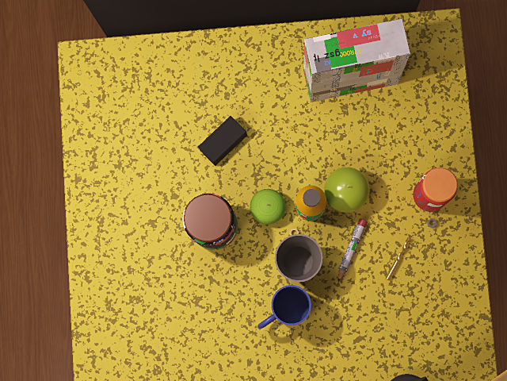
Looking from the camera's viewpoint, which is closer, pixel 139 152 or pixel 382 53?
pixel 382 53

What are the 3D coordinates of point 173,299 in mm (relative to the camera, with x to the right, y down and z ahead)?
(-148, 201, 1896)

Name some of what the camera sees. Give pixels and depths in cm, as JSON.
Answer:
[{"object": "cup", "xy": [299, 258], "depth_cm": 189.3}, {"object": "box", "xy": [355, 59], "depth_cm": 171.5}]

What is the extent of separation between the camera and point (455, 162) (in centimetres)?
190.8

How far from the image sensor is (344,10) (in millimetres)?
2556

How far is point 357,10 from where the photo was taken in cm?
256.5

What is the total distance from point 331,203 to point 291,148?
0.466ft

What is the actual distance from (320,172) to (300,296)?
0.762 feet

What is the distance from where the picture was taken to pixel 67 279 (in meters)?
2.67

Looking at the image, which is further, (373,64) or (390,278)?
(390,278)

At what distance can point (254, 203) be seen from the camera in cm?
186.1

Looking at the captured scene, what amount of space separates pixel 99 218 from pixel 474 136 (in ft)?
3.82

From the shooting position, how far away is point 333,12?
2.56 m

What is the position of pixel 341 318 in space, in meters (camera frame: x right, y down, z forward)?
(0.160, 0.234, 1.879)

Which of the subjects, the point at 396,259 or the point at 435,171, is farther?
the point at 396,259

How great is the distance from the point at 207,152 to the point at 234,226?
0.513 ft

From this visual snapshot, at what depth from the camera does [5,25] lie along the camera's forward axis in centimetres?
277.0

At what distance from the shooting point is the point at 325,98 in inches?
75.94
